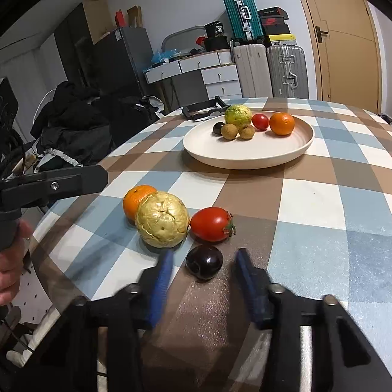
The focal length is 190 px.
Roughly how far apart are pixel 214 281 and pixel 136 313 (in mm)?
72

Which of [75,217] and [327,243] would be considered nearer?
[327,243]

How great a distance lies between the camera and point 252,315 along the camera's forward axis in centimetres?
6.7

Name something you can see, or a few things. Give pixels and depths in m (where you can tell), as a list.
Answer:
- wrinkled yellow fruit (162, 219): 0.133 m
- red tomato (210, 224): 0.138 m
- cream plate (255, 154)
- dark plum (204, 262): 0.118 m

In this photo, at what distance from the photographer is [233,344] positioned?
0.279ft

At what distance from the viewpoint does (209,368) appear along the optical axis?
76 mm

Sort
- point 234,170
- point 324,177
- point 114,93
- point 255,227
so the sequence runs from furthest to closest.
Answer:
point 114,93 → point 234,170 → point 324,177 → point 255,227

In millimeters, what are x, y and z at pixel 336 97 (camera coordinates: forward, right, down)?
(1557, 1701, -1270)

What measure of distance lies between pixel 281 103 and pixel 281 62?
1330 millimetres

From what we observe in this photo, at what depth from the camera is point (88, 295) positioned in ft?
0.446

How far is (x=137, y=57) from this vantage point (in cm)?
165.4

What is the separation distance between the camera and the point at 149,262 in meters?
0.153

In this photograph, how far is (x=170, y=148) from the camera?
1.123ft

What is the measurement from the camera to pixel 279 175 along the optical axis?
199 mm

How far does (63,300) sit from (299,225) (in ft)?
0.806

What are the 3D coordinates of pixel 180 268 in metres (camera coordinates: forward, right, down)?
(0.140, -0.013, 0.058)

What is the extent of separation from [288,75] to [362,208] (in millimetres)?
1741

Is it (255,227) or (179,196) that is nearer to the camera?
(255,227)
